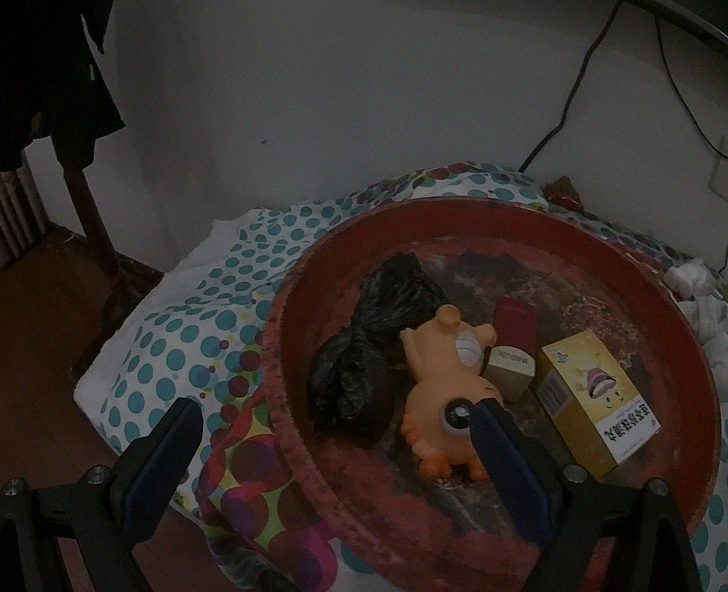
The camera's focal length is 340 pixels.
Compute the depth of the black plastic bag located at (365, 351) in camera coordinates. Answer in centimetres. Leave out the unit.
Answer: 17.2
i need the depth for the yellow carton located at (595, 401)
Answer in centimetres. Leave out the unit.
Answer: 15.4
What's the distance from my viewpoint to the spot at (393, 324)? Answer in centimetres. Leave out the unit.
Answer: 18.5
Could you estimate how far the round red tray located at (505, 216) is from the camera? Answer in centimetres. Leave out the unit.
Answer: 31.1
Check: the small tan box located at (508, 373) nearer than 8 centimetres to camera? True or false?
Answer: False.
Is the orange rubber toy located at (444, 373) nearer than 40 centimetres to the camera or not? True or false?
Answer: True.
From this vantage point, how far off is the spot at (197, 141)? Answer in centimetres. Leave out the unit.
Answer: 64.5
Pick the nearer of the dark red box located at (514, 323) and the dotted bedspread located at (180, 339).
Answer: dark red box
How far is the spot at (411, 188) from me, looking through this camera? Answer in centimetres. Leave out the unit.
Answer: 39.6
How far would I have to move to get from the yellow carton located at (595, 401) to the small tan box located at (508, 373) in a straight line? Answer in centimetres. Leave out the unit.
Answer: 5.6
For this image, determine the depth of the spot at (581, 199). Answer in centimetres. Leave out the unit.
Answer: 40.9
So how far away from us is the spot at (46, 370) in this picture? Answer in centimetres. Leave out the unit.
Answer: 85.1
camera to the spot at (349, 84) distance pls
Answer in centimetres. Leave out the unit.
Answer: 45.6
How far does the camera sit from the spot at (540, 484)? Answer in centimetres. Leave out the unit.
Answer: 6.5
